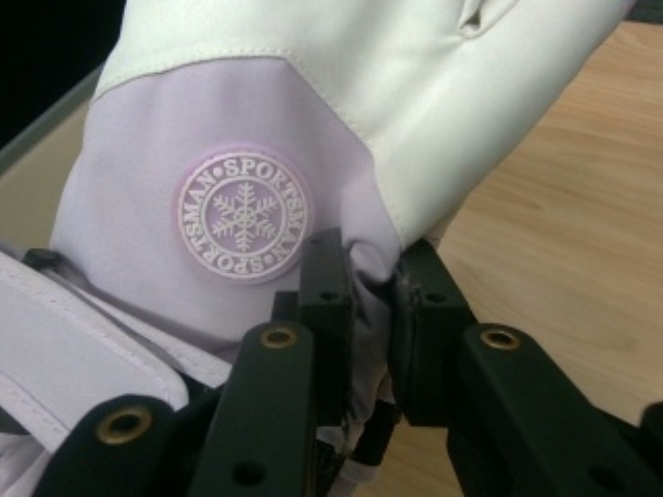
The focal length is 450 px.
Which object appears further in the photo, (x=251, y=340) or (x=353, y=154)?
(x=353, y=154)

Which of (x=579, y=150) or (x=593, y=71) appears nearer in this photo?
(x=579, y=150)

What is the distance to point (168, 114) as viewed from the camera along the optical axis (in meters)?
0.089

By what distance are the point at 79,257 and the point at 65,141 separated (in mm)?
293

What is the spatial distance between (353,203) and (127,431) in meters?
0.058

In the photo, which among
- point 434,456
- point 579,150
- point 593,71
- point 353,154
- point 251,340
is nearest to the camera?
point 251,340

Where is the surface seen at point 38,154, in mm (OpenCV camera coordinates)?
(-220, -71, 330)

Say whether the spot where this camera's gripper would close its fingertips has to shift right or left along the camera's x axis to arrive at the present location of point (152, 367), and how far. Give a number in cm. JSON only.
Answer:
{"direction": "left", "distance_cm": 4.0}

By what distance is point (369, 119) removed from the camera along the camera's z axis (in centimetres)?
8.9

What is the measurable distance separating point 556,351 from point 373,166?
0.195 meters

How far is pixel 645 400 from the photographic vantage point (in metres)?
0.215

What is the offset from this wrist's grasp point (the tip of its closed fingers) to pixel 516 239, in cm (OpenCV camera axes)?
(10.7, -1.2, 16.4)

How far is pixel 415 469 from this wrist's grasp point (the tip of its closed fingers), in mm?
156

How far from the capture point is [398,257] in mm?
96

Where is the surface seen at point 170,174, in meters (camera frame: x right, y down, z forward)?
(-0.033, -0.015, 0.091)

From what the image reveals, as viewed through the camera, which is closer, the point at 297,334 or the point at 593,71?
the point at 297,334

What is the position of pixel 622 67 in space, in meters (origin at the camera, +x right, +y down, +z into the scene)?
(0.209, -0.131, 0.328)

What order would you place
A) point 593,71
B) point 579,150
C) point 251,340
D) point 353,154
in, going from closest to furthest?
1. point 251,340
2. point 353,154
3. point 579,150
4. point 593,71

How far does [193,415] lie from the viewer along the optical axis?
6.1 centimetres

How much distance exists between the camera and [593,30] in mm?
82

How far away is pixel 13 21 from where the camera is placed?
32.58 inches

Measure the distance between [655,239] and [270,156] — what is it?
25.5cm

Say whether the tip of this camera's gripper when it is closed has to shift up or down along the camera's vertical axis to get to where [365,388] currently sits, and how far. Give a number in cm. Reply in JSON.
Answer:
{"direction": "down", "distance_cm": 2.3}

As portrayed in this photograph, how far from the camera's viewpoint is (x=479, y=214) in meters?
0.293

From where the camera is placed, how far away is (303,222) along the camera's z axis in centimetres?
9.4

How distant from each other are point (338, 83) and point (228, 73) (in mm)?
21

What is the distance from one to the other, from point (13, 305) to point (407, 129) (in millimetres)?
87
